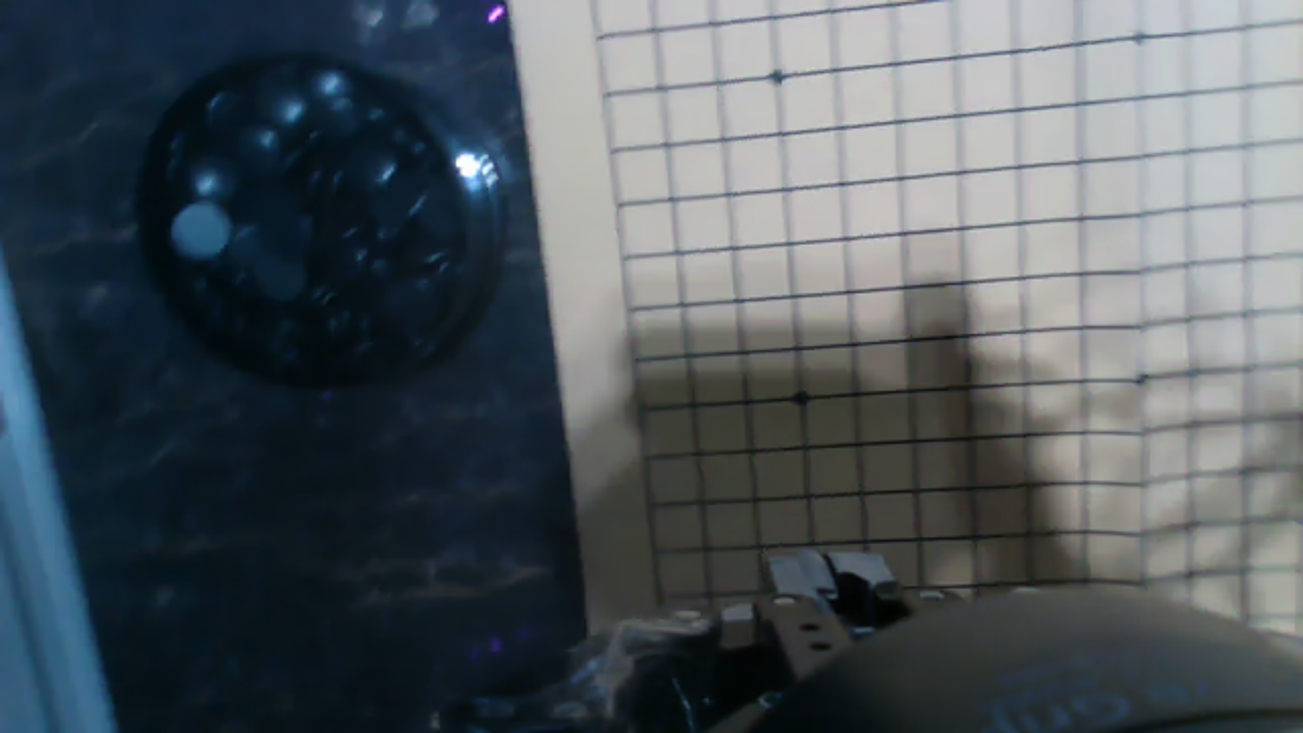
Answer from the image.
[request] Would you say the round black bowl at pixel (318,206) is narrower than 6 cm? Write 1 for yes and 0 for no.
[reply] 0
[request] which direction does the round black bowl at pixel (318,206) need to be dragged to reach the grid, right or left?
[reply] Right.
